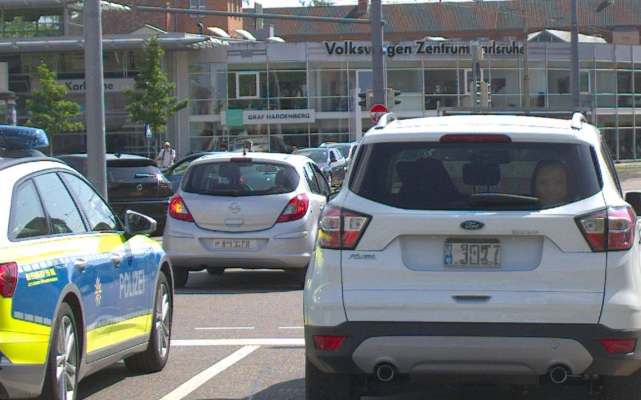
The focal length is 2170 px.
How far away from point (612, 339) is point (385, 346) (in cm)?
109

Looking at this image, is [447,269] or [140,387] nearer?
[447,269]

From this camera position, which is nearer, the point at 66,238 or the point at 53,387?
the point at 53,387

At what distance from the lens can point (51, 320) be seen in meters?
11.0

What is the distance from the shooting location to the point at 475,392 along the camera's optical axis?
10.8 metres

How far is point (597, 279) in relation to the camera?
10489 millimetres

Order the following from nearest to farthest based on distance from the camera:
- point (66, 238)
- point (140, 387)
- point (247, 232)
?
point (66, 238), point (140, 387), point (247, 232)

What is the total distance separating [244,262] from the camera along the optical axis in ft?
76.1

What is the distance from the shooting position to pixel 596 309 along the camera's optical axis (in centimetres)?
1046

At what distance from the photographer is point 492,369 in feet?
34.3

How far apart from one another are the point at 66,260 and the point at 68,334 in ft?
1.27

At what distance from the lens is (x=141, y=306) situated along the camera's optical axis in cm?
1322

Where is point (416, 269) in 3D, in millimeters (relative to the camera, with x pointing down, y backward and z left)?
(333, -10559, -466)

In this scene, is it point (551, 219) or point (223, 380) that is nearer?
point (551, 219)

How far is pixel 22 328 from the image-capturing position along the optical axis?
1078 cm

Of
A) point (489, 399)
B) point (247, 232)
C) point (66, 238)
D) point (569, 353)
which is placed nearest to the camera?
point (569, 353)

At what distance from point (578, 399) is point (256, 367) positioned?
4529 millimetres

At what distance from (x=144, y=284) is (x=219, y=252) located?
31.9 ft

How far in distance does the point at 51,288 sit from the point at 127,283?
5.43 ft

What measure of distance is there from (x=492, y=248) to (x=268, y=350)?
6.17 meters

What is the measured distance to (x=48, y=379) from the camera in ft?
36.4

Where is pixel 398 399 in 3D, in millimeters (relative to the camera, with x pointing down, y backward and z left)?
(1018, -11188, -405)

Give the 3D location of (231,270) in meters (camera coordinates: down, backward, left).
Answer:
(0.76, -23.78, 0.97)
